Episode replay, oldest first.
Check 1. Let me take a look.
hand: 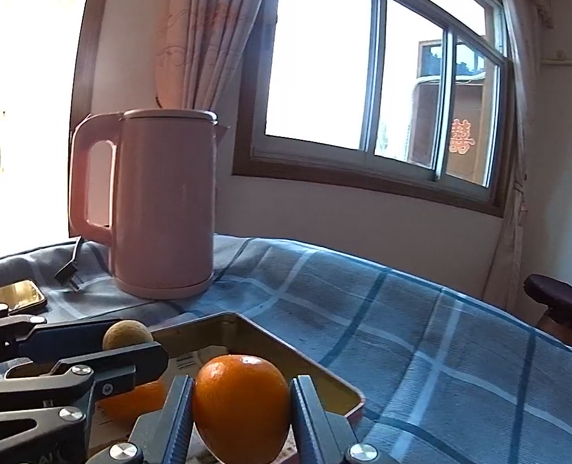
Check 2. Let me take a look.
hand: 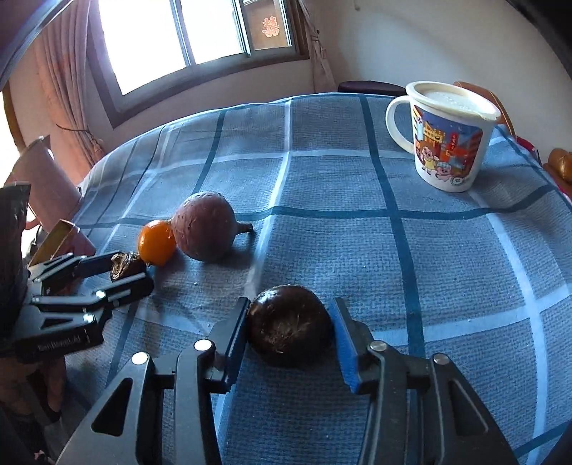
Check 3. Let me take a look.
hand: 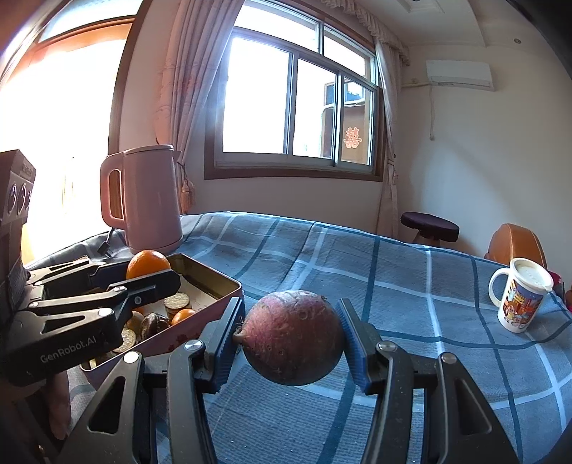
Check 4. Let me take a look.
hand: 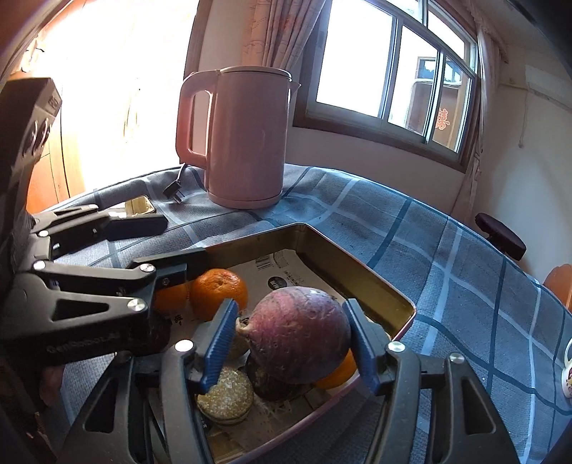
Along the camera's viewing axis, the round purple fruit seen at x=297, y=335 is 8.0 centimeters out.
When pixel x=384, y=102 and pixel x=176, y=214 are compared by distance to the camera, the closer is pixel x=176, y=214.
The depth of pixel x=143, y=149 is 85.6 centimeters.
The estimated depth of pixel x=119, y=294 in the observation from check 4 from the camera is 7.4 centimeters.
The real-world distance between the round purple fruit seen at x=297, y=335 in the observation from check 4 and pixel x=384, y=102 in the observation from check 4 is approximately 150.3 centimeters.
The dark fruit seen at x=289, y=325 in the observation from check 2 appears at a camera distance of 9.7 centimeters.
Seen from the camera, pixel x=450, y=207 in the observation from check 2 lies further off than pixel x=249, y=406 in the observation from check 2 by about 7.1 centimeters.
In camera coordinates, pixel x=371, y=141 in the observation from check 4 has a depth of 114.7 centimeters.
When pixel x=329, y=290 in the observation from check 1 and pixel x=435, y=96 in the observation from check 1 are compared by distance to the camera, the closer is pixel x=329, y=290 in the observation from check 1.
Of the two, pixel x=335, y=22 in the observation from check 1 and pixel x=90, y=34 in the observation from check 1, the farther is pixel x=335, y=22 in the observation from check 1.
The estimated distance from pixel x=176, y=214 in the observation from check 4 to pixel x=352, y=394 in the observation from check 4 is 31.5 centimeters.
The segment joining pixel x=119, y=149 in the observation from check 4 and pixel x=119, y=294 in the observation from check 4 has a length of 120.9 centimeters.
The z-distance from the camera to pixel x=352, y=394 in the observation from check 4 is 12.8 centimeters.
